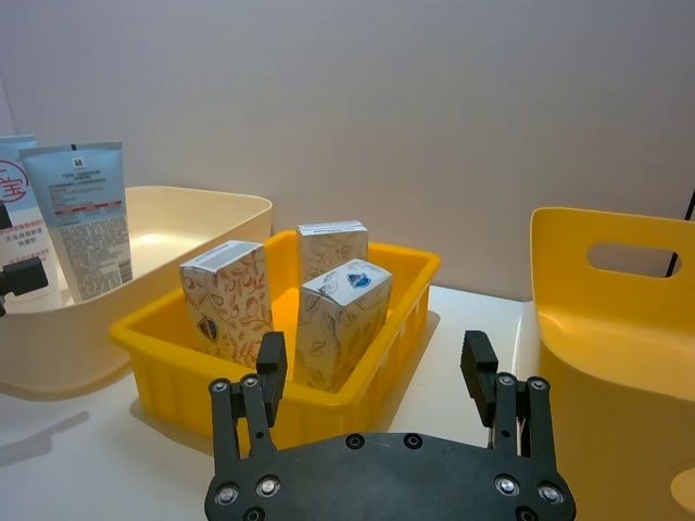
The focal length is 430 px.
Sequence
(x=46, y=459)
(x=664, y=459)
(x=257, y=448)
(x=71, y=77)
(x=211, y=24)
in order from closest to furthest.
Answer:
(x=257, y=448), (x=664, y=459), (x=46, y=459), (x=211, y=24), (x=71, y=77)

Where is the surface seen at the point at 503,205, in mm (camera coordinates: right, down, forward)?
(168, -60, 464)

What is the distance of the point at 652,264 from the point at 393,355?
29.7 cm

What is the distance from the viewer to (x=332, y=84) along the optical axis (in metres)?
0.49

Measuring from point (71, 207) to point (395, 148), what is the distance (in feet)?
1.07

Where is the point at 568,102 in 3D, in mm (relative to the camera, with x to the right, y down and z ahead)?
(210, -152, 406)

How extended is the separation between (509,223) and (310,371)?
0.29 m

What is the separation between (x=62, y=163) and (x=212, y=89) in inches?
10.11

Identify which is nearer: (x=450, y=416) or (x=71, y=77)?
(x=450, y=416)

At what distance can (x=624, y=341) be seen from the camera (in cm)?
42.0

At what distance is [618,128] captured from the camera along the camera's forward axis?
0.40 meters

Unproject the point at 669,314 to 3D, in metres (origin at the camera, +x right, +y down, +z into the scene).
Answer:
(0.314, 0.053, 0.414)

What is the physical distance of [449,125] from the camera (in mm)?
455

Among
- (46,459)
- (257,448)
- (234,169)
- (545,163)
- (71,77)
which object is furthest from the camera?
(71,77)

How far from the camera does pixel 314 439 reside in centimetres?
24.3

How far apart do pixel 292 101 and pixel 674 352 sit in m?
0.48

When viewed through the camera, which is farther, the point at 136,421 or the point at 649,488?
the point at 136,421

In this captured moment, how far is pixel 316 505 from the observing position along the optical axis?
10.5 centimetres

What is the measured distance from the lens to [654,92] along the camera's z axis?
1.241 feet

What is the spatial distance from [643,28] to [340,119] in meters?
0.30

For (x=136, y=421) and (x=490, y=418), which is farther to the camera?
(x=136, y=421)

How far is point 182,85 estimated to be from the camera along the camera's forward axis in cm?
56.7

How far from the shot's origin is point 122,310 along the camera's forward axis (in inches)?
13.02
